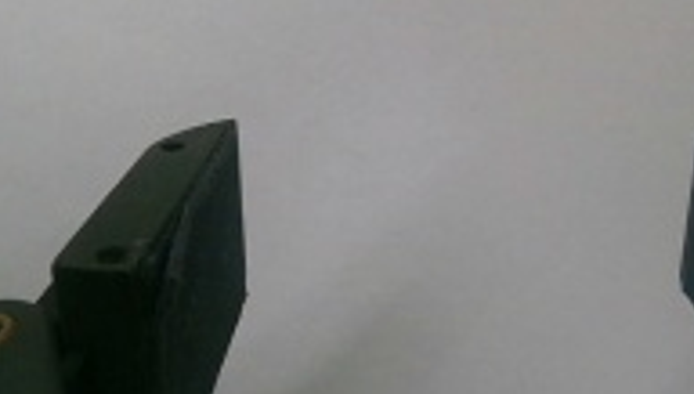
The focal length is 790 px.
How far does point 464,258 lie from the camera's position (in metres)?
0.167

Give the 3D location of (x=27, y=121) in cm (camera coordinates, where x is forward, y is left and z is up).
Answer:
(17.3, 6.9, 1.7)

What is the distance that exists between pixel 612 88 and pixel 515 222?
0.056 meters

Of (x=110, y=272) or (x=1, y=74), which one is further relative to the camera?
(x=1, y=74)

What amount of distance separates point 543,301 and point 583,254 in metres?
0.016

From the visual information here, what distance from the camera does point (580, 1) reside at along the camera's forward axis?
22.3 cm

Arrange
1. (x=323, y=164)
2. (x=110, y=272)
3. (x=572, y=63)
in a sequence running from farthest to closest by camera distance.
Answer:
(x=572, y=63) > (x=323, y=164) > (x=110, y=272)

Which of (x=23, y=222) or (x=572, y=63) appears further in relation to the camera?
(x=572, y=63)

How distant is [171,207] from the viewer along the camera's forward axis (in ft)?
0.260

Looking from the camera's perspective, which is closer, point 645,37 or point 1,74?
point 1,74

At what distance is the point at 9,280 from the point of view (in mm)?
151

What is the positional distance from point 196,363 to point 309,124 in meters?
0.106

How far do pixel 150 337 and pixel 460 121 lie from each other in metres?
0.131

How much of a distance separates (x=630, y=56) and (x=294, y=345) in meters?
0.127

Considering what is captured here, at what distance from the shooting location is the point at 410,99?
7.53 inches

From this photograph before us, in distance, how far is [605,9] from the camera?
0.223 metres

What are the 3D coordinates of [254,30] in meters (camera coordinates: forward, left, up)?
(0.198, 0.023, 0.042)

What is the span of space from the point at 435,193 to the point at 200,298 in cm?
9.8

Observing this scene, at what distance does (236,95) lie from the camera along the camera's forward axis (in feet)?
0.607

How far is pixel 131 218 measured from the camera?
0.254 ft

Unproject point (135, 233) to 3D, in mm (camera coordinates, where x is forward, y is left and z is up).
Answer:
(75, 20, -3)

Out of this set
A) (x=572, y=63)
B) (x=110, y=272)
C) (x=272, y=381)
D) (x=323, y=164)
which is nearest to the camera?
(x=110, y=272)

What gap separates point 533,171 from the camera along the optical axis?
0.601ft
